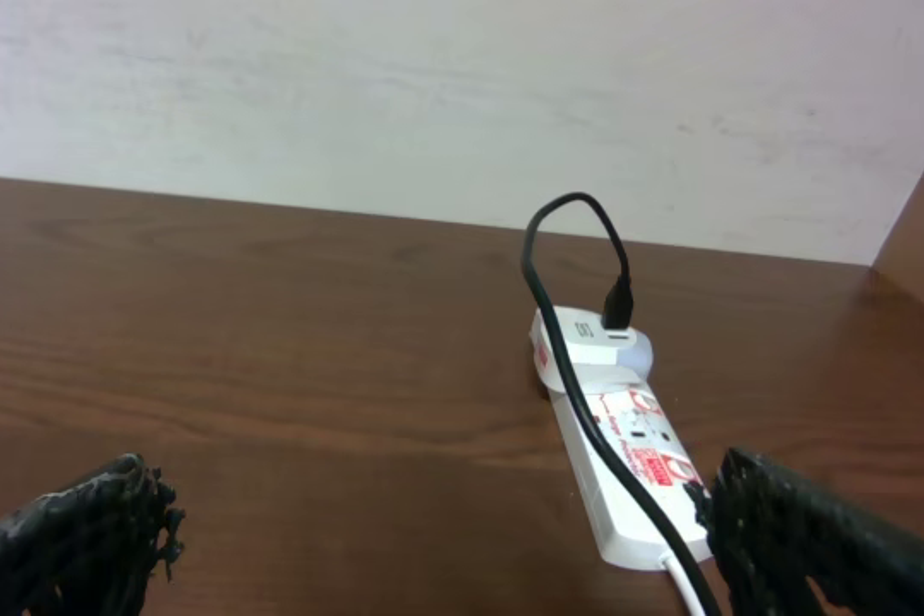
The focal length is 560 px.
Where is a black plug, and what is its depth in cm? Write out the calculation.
Position in the image: (620, 298)
Edges: (614, 328), (623, 274)
Apparent span = √((623 − 614)² + (328 − 274)²) = 55 px
Physical span ≈ 3.5 cm
Depth = focal length × physical span ÷ apparent span = 560 × 3.5 ÷ 55 = 35.6 cm
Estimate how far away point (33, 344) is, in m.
0.374
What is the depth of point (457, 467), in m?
0.314
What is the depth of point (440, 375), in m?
0.381
